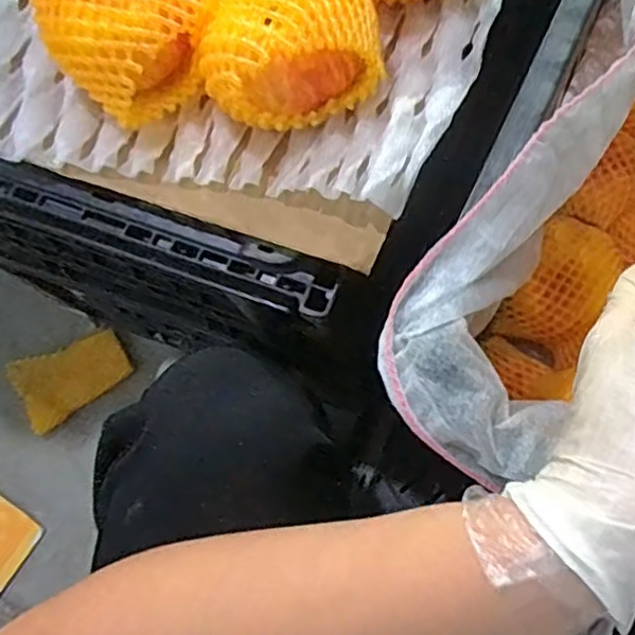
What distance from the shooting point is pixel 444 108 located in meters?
0.330

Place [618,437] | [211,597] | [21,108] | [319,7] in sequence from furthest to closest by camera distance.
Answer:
[21,108] > [319,7] > [211,597] > [618,437]

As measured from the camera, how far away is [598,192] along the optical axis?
49.9 centimetres

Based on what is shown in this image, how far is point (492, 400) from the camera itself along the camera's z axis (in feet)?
0.869

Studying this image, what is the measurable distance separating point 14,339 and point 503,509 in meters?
0.793

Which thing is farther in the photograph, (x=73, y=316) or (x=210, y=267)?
(x=73, y=316)

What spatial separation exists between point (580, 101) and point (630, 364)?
5.70 inches

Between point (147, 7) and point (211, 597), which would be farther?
point (147, 7)

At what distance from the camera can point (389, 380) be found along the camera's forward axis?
276mm

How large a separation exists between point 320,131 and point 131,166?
102 mm

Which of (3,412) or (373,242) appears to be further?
(3,412)

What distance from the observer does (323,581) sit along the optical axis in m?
0.236

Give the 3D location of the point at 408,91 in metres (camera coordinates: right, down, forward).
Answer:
(0.049, -0.118, 0.341)

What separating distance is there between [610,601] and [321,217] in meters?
0.219

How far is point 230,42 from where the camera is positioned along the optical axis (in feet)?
1.060

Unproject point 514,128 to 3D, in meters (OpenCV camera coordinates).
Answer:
(0.093, -0.089, 0.302)

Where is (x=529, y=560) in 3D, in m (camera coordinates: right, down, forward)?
(0.065, 0.074, 0.198)

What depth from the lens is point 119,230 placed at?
0.374 meters

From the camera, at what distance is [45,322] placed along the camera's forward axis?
854mm

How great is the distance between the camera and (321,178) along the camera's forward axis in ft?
1.089

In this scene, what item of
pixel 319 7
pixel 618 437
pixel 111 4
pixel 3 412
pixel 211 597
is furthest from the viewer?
pixel 3 412

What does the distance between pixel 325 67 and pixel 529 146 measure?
108 millimetres

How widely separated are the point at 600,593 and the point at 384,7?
0.316m
